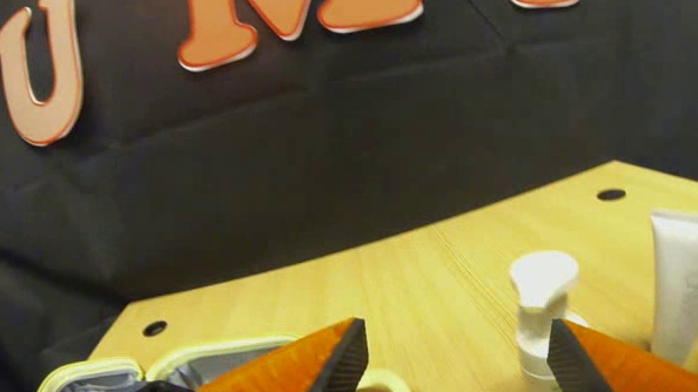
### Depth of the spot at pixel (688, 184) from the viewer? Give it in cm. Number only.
46.5

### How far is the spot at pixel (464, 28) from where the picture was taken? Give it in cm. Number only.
55.0

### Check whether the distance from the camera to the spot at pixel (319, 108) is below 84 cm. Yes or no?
Yes.

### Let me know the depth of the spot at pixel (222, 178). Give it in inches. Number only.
24.0

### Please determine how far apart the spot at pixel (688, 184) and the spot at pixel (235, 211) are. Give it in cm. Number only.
81.0

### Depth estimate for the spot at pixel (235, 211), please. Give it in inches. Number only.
25.0

